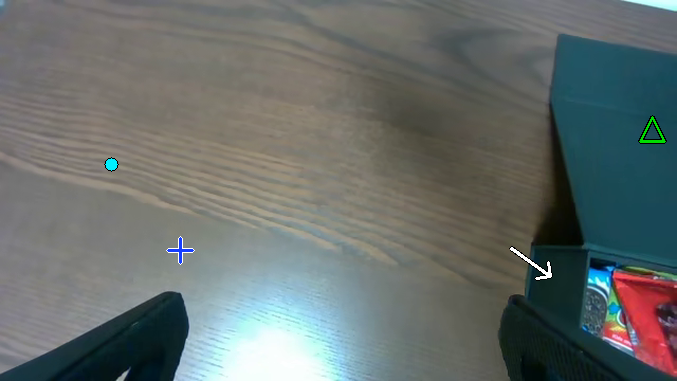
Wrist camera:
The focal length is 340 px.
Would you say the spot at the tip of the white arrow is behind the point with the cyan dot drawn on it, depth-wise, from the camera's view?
no
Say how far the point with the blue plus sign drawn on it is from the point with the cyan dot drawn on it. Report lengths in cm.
12 centimeters
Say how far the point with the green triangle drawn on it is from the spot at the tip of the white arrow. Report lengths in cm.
20 centimeters
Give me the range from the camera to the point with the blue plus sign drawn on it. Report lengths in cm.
36 centimeters
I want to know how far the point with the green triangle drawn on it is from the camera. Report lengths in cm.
36 centimeters
